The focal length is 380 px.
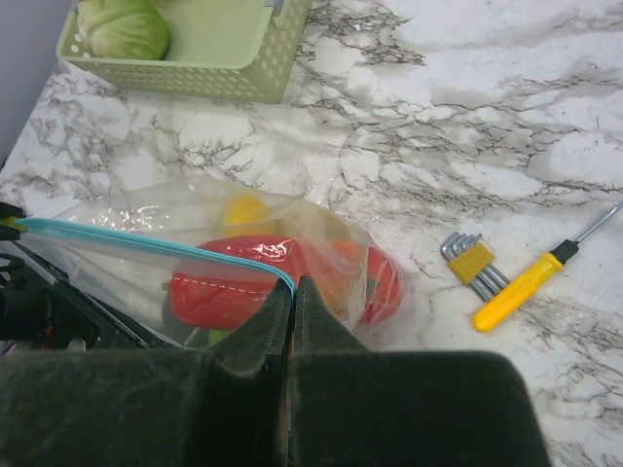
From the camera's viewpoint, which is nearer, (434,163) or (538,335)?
(538,335)

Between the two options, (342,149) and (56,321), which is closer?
(342,149)

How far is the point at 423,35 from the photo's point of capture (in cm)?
38.4

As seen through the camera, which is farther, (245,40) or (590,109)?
(245,40)

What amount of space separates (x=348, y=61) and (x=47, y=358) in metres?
0.43

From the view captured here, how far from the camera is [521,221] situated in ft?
1.05

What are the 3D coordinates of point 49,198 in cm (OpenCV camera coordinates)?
(-37.8, -5.2, 54.0)

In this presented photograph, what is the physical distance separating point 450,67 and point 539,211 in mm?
162

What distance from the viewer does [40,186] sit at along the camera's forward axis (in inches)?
21.71

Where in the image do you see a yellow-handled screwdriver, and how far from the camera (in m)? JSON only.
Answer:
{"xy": [531, 282], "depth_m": 0.296}

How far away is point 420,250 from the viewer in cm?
34.5

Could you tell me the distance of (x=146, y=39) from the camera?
45.5cm

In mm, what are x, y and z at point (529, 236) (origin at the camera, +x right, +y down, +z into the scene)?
(179, 1, 316)

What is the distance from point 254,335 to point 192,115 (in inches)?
17.40

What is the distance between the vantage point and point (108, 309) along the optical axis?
1.518ft

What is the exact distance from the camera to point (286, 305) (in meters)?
0.11

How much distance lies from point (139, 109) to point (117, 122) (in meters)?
0.04

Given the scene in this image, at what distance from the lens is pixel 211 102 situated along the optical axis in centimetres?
46.5
